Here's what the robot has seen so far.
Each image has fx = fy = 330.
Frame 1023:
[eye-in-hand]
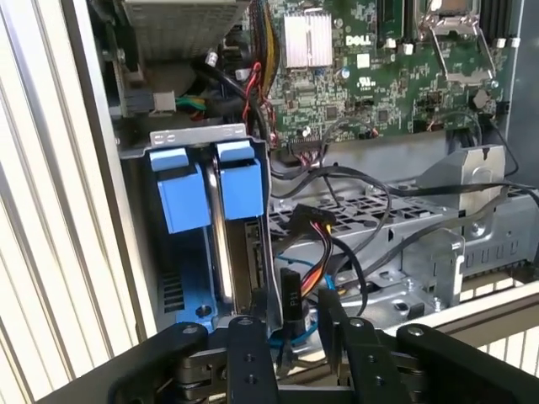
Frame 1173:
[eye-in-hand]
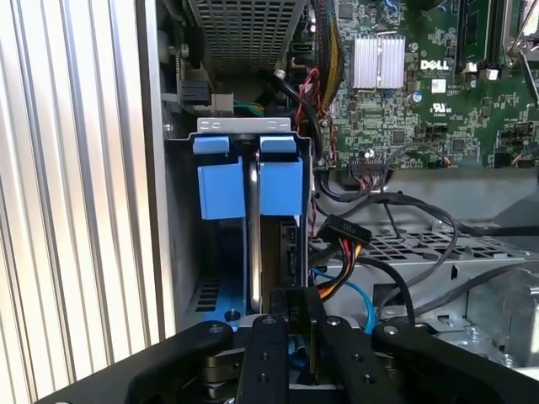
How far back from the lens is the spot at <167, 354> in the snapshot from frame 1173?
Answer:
0.095 m
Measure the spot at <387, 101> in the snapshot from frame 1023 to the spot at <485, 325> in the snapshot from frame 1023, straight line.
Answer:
0.220 m
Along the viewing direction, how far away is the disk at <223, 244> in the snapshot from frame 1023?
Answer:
0.179 m
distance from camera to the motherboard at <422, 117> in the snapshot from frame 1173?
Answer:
0.302 m
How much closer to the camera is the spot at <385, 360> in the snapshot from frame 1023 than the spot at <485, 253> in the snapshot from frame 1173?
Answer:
0.167 m
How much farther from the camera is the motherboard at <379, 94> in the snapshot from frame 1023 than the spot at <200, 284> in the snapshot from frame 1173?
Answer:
0.075 m
